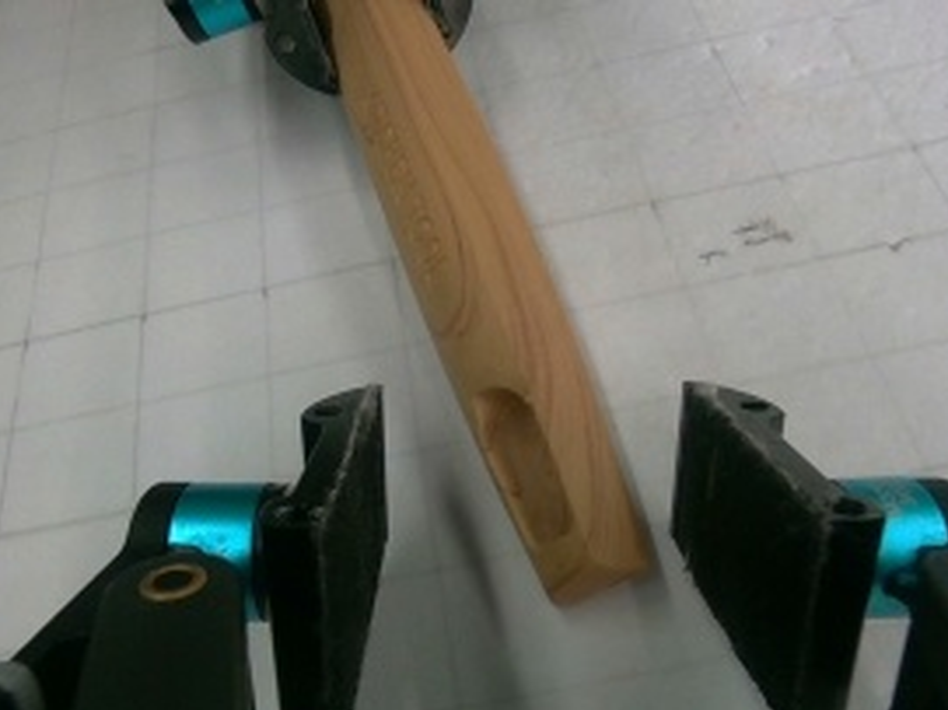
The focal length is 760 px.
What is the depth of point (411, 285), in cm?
12.3
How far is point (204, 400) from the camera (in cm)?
13.1
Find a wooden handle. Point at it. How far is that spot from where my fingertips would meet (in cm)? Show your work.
Where the fingertips would meet: pixel (515, 461), depth ≈ 11.2 cm
Wooden handle: pixel (453, 208), depth ≈ 11.6 cm
Forward = object depth - fingertip depth = 11.6 - 11.2 = 0.4 cm
Right of the fingertips ≈ -0.9 cm
Down from the fingertips ≈ -3.9 cm
Total distance = √(forward² + right² + down²) = √(0.4² + (-0.9)² + (-3.9)²) = 4.0 cm
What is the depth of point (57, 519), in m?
0.124
